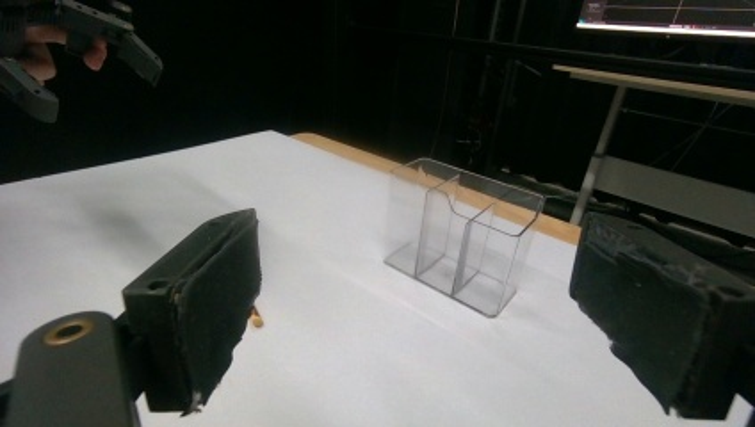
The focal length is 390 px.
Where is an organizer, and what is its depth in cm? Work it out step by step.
Pixel: (462, 217)
Opposite edges: (389, 215), (525, 259)
Size in the image = √((525 − 389)² + (259 − 215)²) = 143 px
Real size ≈ 12.9 cm
Distance = focal length × real size / size in the image = 390 × 12.9 / 143 = 35.2 cm
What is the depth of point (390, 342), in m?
0.311
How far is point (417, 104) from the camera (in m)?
1.625
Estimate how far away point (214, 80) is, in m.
1.260
